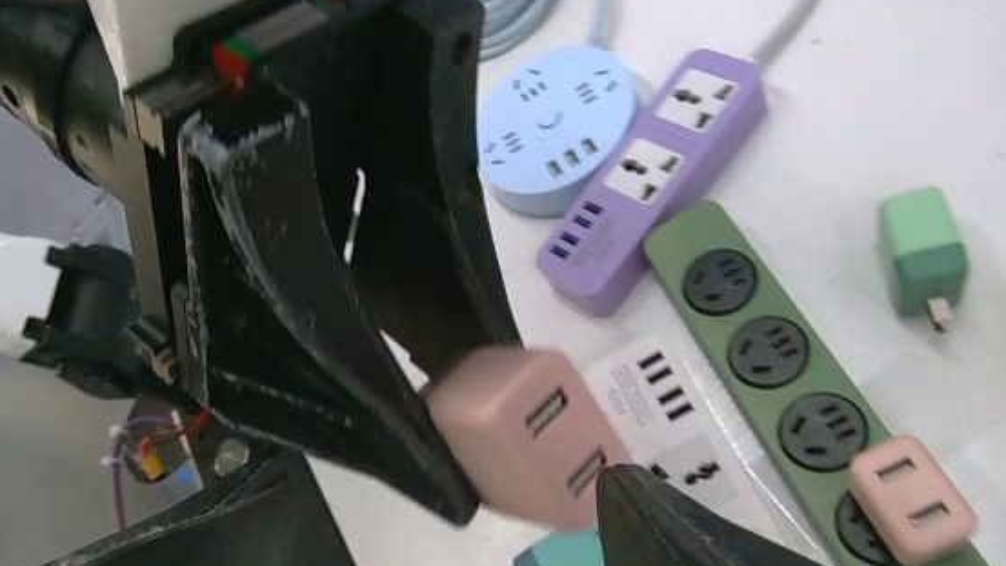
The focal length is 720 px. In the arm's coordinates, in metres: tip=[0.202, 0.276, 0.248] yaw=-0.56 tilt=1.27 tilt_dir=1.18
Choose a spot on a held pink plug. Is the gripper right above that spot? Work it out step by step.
Held pink plug: at (521, 430)
Where the gripper would land: (492, 489)
Error right in the picture ≈ 0.013 m
Error up in the picture ≈ 0.009 m
Picture right, in the arm's axes = (cos(yaw), sin(yaw)) = (cos(-0.56), sin(-0.56)) = (0.847, -0.531)
Picture up, in the arm's axes = (-sin(yaw), cos(yaw)) = (0.531, 0.847)
Move = error right × picture right + error up × picture up = 0.013 × (0.847, -0.531) + 0.009 × (0.531, 0.847) = (0.016, 0.001) m
Target = tip + move = (0.202, 0.276) + (0.016, 0.001) = (0.218, 0.277) m
Distance to move = √(0.016² + 0.001²) = 0.016 m
Lined up (within 0.02 m)? 0.016 < 0.02, so yes
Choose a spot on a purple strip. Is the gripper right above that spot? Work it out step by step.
Purple strip: at (663, 157)
Where the gripper would land: (492, 489)
Error right in the picture ≈ 0.017 m
Error up in the picture ≈ 0.220 m
Picture right, in the arm's axes = (cos(yaw), sin(yaw)) = (cos(-0.56), sin(-0.56)) = (0.847, -0.531)
Picture up, in the arm's axes = (-sin(yaw), cos(yaw)) = (0.531, 0.847)
Move = error right × picture right + error up × picture up = 0.017 × (0.847, -0.531) + 0.220 × (0.531, 0.847) = (0.131, 0.177) m
Target = tip + move = (0.202, 0.276) + (0.131, 0.177) = (0.333, 0.453) m
Distance to move = √(0.131² + 0.177²) = 0.220 m
Lined up (within 0.02 m)? 0.220 ≥ 0.02, so no
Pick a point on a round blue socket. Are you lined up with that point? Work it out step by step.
Round blue socket: at (557, 113)
Where the gripper would land: (492, 489)
Error right in the picture ≈ -0.043 m (as if seen from straight overhead; perspective puts the point's pixel right of the landing spot)
Error up in the picture ≈ 0.274 m
Picture right, in the arm's axes = (cos(yaw), sin(yaw)) = (cos(-0.56), sin(-0.56)) = (0.847, -0.531)
Picture up, in the arm's axes = (-sin(yaw), cos(yaw)) = (0.531, 0.847)
Move = error right × picture right + error up × picture up = -0.043 × (0.847, -0.531) + 0.274 × (0.531, 0.847) = (0.109, 0.255) m
Target = tip + move = (0.202, 0.276) + (0.109, 0.255) = (0.311, 0.531) m
Distance to move = √(0.109² + 0.255²) = 0.277 m
Lined up (within 0.02 m)? 0.277 ≥ 0.02, so no
